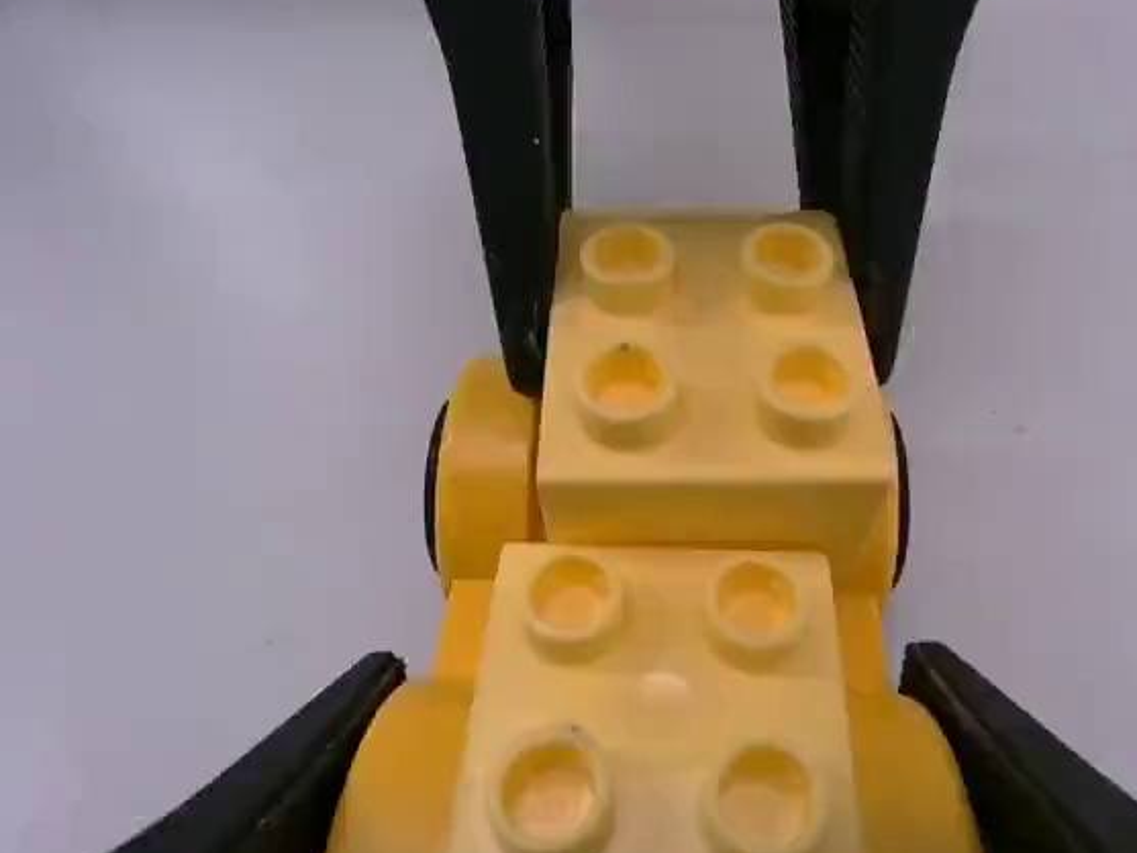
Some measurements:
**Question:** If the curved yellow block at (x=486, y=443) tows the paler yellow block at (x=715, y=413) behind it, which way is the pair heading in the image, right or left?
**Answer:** Left

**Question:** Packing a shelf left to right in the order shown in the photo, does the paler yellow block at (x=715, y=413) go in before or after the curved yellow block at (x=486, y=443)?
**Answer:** After

